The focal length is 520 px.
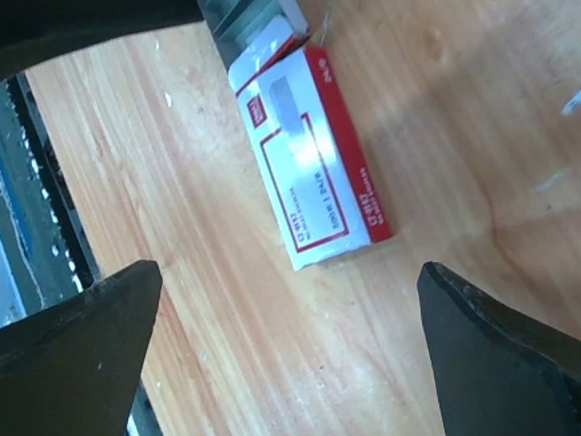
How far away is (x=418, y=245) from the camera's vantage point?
0.539 ft

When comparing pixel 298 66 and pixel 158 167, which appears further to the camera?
pixel 158 167

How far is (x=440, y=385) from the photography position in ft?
0.423

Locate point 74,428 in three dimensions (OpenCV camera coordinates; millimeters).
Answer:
(-41, 39, 99)

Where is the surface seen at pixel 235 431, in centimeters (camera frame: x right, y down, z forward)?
(-2.7, 10.5, 25.8)

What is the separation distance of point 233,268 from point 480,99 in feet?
0.441

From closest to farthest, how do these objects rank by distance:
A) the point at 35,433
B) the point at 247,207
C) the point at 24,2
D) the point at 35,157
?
the point at 35,433, the point at 24,2, the point at 247,207, the point at 35,157

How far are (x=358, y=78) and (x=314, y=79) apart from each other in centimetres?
1.4

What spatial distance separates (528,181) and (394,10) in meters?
0.065

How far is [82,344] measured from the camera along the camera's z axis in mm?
102

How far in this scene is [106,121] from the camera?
0.296m

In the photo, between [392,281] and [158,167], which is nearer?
[392,281]

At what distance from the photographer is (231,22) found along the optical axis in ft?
0.644

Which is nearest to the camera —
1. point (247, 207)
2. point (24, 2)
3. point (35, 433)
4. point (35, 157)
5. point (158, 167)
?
point (35, 433)

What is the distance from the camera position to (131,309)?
0.424 feet

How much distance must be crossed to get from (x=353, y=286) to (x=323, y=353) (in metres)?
0.034

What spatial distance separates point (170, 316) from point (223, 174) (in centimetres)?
9.7

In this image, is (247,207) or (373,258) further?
(247,207)

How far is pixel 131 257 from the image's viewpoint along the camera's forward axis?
30.3 cm

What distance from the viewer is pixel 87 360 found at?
0.343 ft

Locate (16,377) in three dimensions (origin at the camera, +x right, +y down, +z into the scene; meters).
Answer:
(-0.041, 0.024, 0.080)

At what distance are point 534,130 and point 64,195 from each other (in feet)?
1.047

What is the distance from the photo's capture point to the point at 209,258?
247 millimetres
